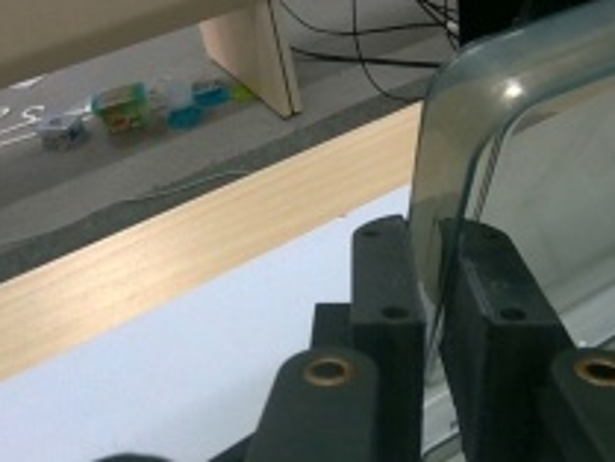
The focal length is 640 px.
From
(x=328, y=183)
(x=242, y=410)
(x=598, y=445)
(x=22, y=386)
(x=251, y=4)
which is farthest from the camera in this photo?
(x=251, y=4)

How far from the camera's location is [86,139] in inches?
74.45

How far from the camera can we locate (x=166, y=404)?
0.836ft

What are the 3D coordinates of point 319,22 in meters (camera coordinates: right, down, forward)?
(0.048, -0.728, 2.218)

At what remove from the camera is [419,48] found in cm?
197.4

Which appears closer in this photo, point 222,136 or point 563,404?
point 563,404

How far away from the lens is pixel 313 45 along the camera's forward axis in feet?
6.929

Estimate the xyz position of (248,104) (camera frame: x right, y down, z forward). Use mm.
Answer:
(-165, -371, 1891)

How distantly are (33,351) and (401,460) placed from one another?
0.919ft

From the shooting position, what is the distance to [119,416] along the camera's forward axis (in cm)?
25.5

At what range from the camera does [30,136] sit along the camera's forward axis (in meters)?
1.960

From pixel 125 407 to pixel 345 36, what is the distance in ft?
6.584

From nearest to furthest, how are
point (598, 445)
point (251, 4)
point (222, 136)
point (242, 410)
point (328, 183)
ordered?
point (598, 445) → point (242, 410) → point (328, 183) → point (251, 4) → point (222, 136)

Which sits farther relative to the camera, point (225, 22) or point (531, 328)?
point (225, 22)

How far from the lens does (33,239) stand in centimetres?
154.7

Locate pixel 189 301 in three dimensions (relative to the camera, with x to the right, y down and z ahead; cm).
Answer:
(-5.2, 3.2, 29.7)

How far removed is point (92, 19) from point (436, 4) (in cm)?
106.0

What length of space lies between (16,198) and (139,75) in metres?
0.663

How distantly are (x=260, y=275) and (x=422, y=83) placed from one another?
62.78 inches

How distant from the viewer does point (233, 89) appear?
197.1cm

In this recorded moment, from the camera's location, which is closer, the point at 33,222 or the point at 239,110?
the point at 33,222

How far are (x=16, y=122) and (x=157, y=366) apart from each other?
6.594ft

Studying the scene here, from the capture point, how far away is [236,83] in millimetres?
1995
